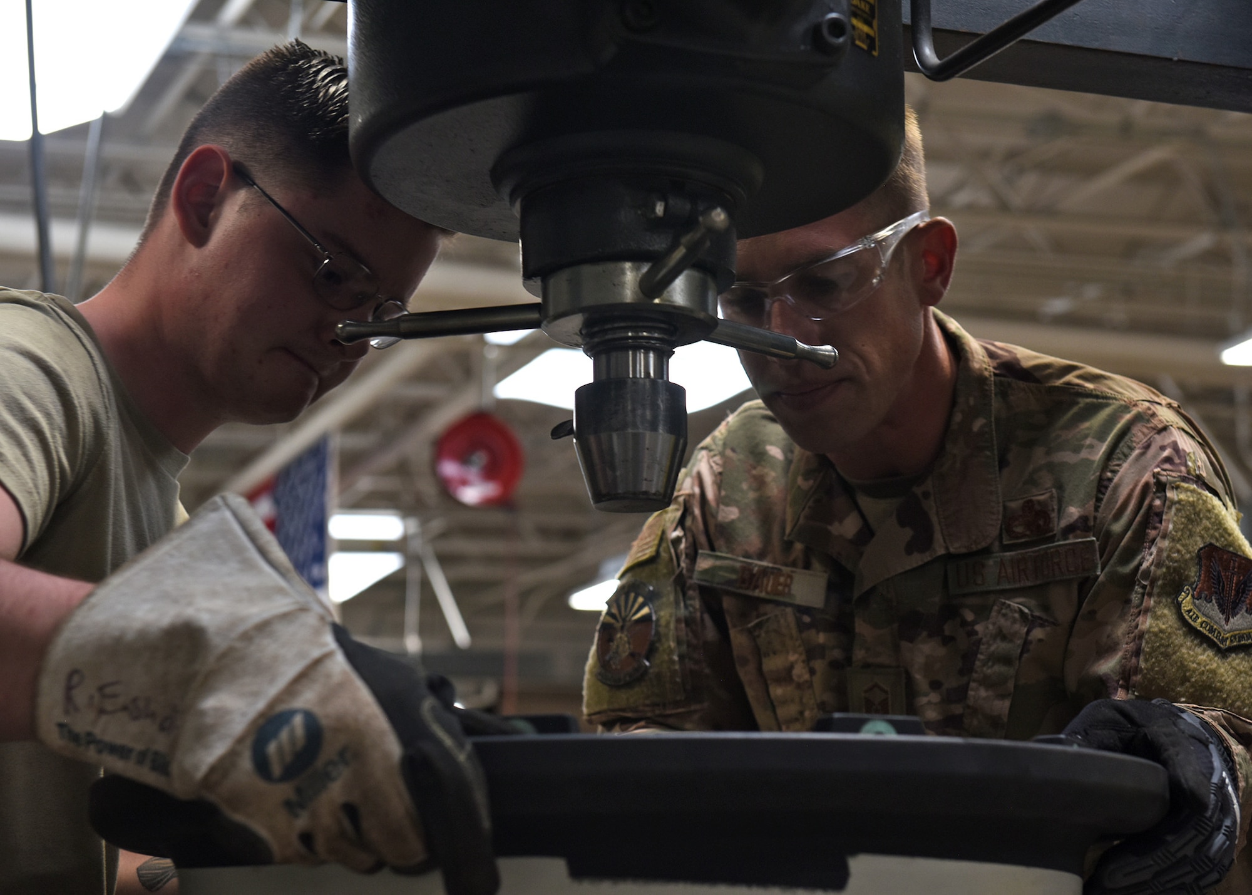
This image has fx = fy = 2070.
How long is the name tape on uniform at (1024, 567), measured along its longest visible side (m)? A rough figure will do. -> Taking its longest dimension, the name tape on uniform at (1024, 567) measures about 0.1 meters.
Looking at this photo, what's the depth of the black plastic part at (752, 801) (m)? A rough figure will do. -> The black plastic part at (752, 801) is at a depth of 1.0 meters.
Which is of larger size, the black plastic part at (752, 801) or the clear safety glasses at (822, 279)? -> When sizing up the black plastic part at (752, 801) and the clear safety glasses at (822, 279), the larger one is the black plastic part.
